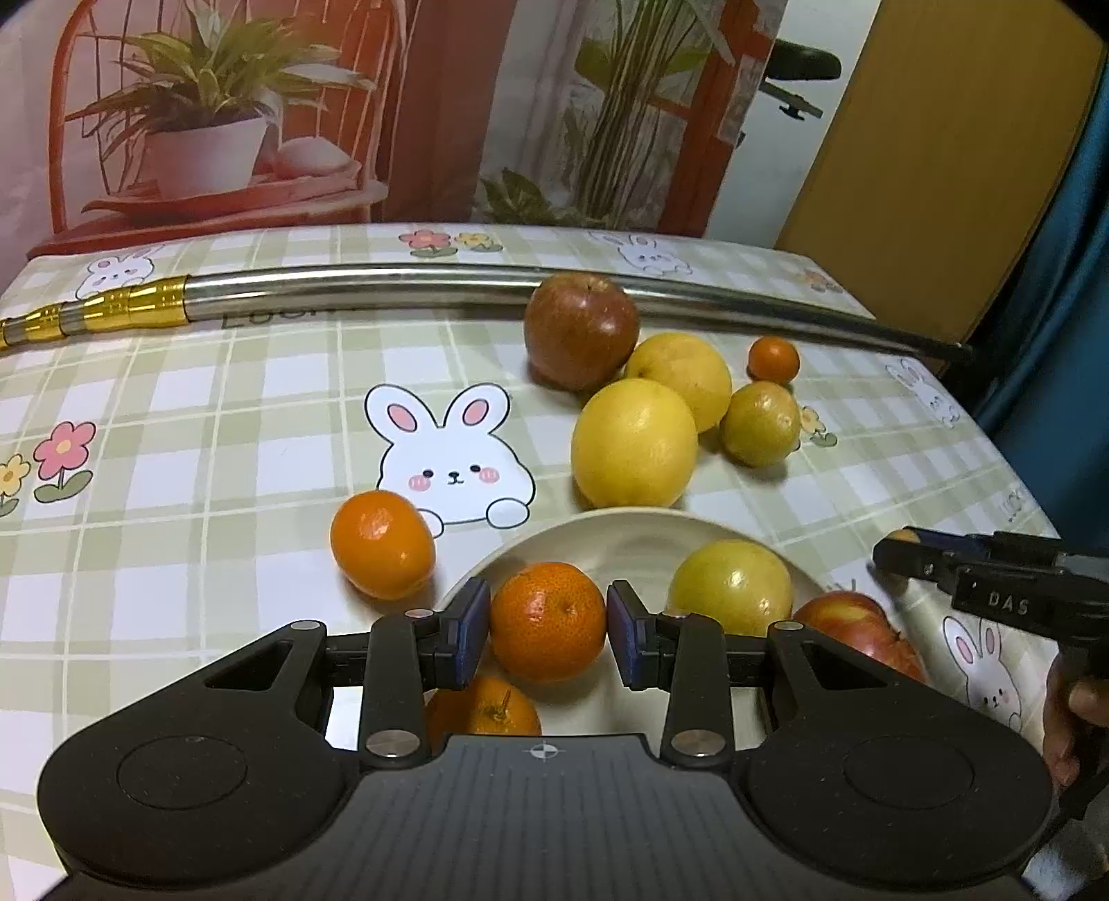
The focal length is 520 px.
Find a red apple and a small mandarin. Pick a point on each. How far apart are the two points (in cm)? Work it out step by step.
Red apple: at (849, 617), depth ~ 15.0 cm
Small mandarin: at (382, 545), depth ~ 16.3 cm
Offset in the image plane ~ 16.0 cm
Depth offset = 16.3 - 15.0 = 1.3 cm
Straight-line distance = sqrt(offset in the image plane**2 + depth offset**2) = sqrt(16.0**2 + 1.3**2) = 16.1 cm
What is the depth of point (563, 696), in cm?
16.7
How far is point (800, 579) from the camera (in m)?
0.20
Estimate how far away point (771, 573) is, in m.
0.17
